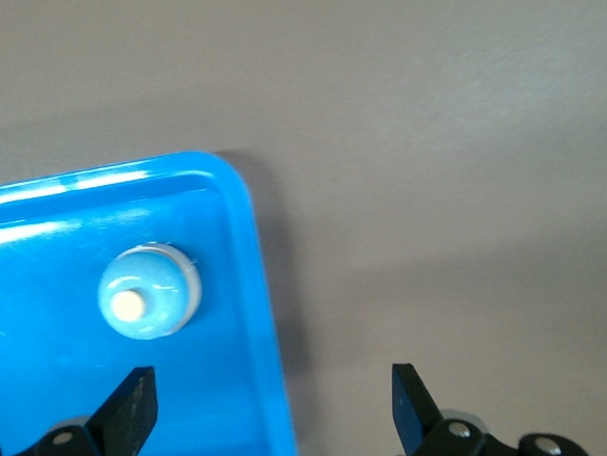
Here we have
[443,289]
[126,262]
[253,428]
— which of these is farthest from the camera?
[253,428]

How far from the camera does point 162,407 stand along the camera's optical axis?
0.30 m

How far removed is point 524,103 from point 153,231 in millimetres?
261

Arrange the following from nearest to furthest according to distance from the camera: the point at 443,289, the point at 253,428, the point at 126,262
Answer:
1. the point at 126,262
2. the point at 443,289
3. the point at 253,428

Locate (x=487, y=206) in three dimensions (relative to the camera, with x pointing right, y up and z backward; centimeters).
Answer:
(12.1, 1.4, -26.5)

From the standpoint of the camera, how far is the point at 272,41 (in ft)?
0.85

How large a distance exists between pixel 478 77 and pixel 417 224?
0.333 ft

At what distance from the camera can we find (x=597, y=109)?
0.25 m

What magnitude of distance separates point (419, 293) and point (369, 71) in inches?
5.97

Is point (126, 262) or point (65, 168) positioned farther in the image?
point (65, 168)

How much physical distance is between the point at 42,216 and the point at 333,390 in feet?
0.80

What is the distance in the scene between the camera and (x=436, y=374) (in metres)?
0.28

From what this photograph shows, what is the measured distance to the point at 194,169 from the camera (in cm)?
24.1

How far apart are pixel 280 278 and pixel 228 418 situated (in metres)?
0.11

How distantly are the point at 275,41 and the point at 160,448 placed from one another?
306mm

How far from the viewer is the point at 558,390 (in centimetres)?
27.8

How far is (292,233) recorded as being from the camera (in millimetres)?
276

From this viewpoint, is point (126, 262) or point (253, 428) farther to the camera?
point (253, 428)

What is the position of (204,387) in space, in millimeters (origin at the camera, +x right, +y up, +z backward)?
(-72, -117, -293)

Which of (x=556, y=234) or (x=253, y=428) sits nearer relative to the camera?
(x=556, y=234)

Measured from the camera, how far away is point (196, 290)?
0.28 meters

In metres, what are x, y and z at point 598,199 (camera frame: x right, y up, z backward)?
(0.192, 0.018, -0.260)

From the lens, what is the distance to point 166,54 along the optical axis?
0.27m
